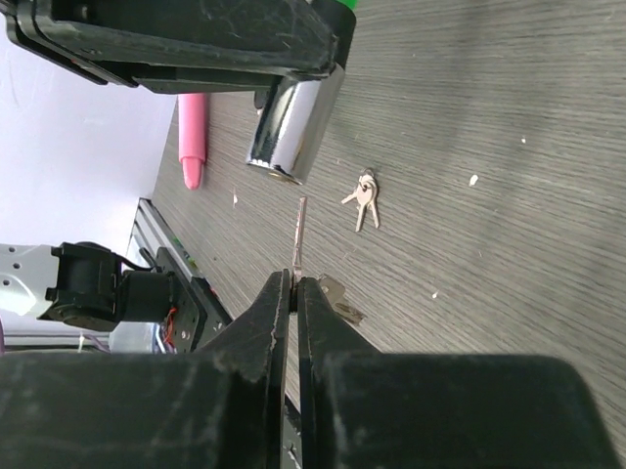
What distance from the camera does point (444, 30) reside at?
243mm

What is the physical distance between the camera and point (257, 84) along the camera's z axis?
150 mm

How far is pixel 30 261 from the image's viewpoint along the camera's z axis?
1.331ft

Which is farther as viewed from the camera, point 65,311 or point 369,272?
point 65,311

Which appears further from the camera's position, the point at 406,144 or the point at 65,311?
the point at 65,311

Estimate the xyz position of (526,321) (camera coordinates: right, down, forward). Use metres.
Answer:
(0.092, 0.038, 0.183)

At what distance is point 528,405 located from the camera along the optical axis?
32 millimetres

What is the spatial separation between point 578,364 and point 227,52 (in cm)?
17.0

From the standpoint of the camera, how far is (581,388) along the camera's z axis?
0.034 meters

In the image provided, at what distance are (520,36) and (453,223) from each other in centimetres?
9.5

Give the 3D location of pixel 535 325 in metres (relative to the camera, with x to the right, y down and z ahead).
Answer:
(0.094, 0.039, 0.180)

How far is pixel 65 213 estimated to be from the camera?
72.1 centimetres

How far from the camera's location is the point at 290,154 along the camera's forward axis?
0.436ft

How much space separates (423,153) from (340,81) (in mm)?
119

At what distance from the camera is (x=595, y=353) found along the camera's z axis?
16.1 cm

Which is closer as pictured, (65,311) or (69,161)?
(65,311)

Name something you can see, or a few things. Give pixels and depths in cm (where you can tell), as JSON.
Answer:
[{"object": "chrome cylinder", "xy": [289, 128], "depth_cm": 13.2}, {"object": "key", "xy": [300, 234]}]

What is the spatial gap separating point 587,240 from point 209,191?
40.8 centimetres
